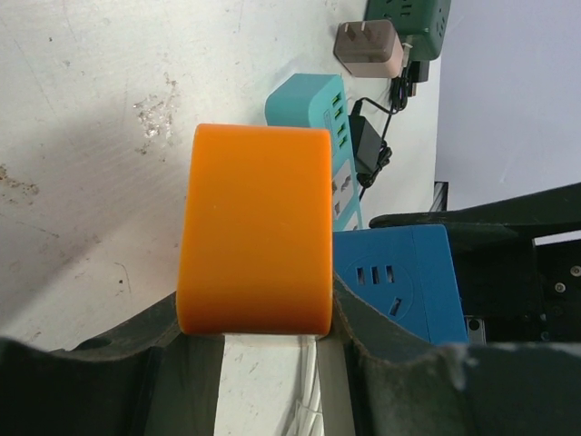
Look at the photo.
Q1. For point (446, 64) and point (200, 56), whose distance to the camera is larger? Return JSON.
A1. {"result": "point (446, 64)"}

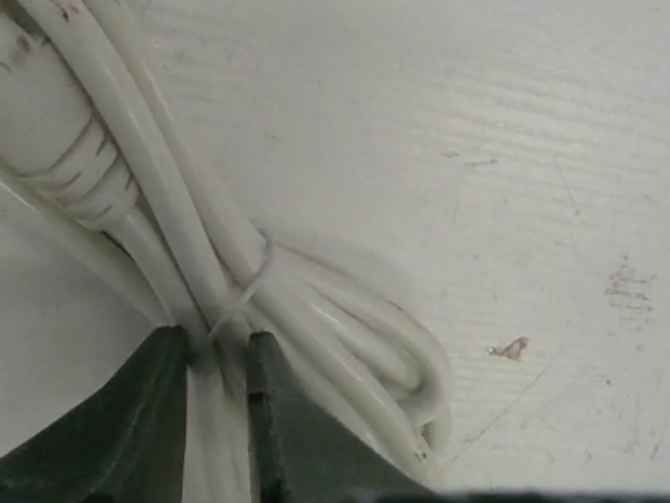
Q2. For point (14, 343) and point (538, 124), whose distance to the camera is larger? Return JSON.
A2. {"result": "point (538, 124)"}

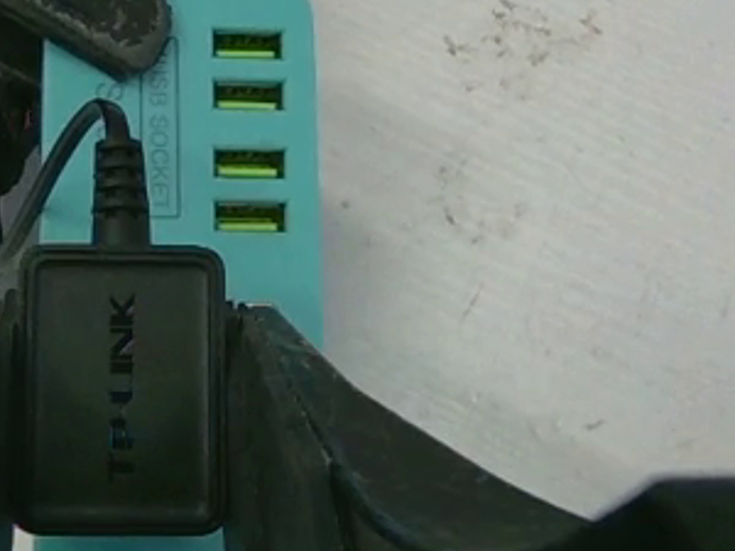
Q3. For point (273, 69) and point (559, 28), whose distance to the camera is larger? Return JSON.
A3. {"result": "point (559, 28)"}

